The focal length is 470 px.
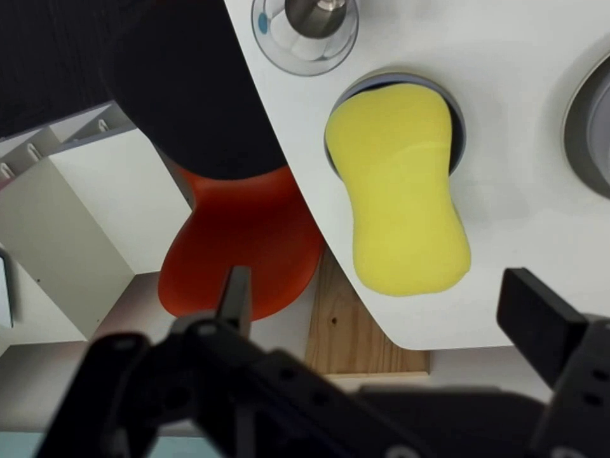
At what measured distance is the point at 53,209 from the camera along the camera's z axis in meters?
1.194

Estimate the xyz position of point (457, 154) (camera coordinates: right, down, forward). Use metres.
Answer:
(0.163, -0.079, 0.506)

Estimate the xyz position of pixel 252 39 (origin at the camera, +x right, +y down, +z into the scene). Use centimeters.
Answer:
(-6.3, -22.8, 55.9)

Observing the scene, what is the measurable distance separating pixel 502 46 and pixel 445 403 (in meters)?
0.517

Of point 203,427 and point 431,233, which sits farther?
point 431,233

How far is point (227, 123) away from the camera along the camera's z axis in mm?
992

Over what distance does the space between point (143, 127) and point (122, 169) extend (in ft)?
0.594

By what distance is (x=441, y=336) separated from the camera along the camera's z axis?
2.726ft

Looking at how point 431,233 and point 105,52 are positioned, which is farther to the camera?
point 105,52

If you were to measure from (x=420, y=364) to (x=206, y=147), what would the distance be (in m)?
0.643

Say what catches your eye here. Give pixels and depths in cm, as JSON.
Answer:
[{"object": "sponge", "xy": [405, 191], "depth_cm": 47.8}, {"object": "bowl", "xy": [458, 137], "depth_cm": 49.4}]

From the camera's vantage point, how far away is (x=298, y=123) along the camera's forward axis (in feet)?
2.038

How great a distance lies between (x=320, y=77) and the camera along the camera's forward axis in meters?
0.576

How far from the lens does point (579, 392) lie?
3.49 inches

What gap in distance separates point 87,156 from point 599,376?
1263 mm

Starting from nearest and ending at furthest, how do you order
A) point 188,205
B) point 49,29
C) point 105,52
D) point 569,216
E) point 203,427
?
1. point 203,427
2. point 569,216
3. point 105,52
4. point 188,205
5. point 49,29

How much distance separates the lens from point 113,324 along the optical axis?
4.627ft

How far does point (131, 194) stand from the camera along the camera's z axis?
1221mm
